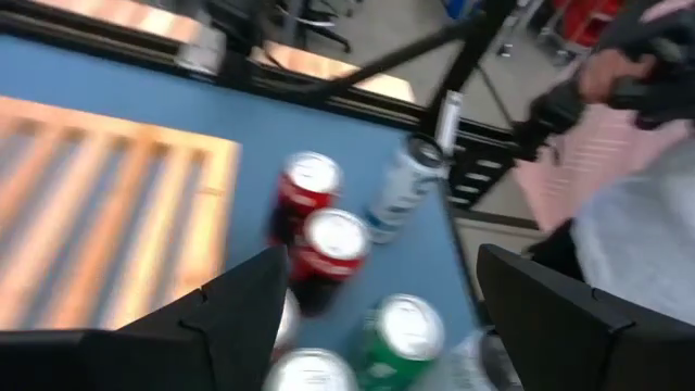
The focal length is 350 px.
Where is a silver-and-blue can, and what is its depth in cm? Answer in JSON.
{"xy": [414, 174], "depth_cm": 38.6}
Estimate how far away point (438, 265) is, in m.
0.503
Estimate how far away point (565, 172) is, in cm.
223.1
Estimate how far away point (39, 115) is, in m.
0.245
